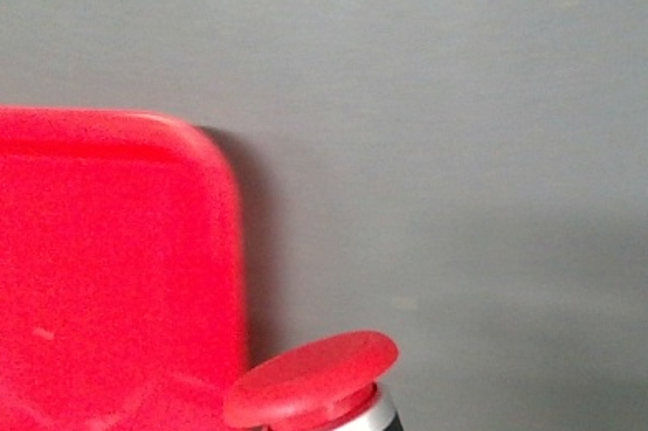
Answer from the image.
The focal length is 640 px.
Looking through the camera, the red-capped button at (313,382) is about 13 cm away.
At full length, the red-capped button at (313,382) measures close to 4 cm.
